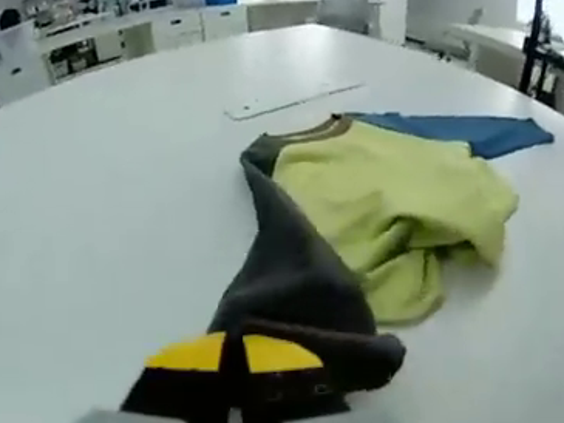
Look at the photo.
(1) Estimate the distance from the camera to the point at (317, 210).
1) 162 millimetres 2) 310 millimetres 3) 592 millimetres 4) 85 millimetres
Solution: 2)
(2) Is the point at (391, 13) more distant from the camera than 2000 millimetres?
1) Yes 2) No
Solution: 1)
(3) From where this photo was taken, how far away is the point at (271, 113)?
1) 487 millimetres 2) 224 millimetres 3) 47 millimetres 4) 103 millimetres
Solution: 1)
(4) From the camera, how far is the point at (130, 244)?
1) 279 millimetres 2) 510 millimetres
Solution: 1)
(5) How far away from the viewer does the point at (81, 17) sit?
1) 3714 millimetres 2) 1986 millimetres
Solution: 1)
(6) Can you tell how far the point at (238, 198) is from the camera?
1) 595 millimetres 2) 332 millimetres
Solution: 2)
(7) how far is the point at (130, 244) from the point at (238, 198) in real life
1) 118 millimetres 2) 219 millimetres
Solution: 1)
(8) the depth at the point at (220, 201)?
1) 328 millimetres 2) 720 millimetres
Solution: 1)
